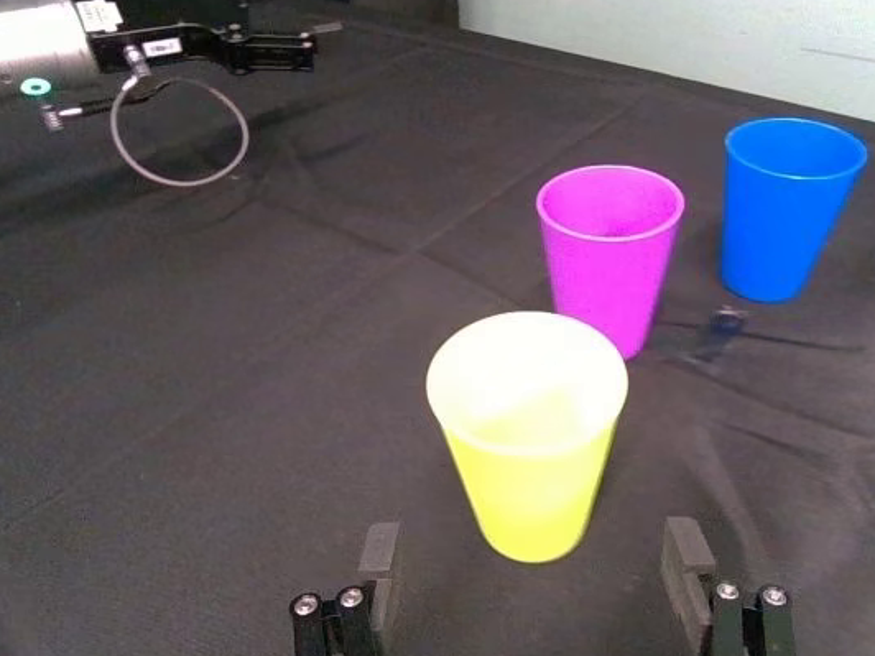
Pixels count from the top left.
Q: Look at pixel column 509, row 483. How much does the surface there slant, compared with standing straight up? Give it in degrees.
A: 7
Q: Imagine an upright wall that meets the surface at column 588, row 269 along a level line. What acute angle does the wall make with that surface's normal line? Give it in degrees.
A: 82
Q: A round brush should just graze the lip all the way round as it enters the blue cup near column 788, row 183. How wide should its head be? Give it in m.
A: 0.060
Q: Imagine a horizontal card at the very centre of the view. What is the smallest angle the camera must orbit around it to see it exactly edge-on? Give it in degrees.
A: 41
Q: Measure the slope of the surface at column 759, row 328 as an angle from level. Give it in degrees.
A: 0
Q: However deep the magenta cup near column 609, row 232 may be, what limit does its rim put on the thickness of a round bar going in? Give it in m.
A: 0.060
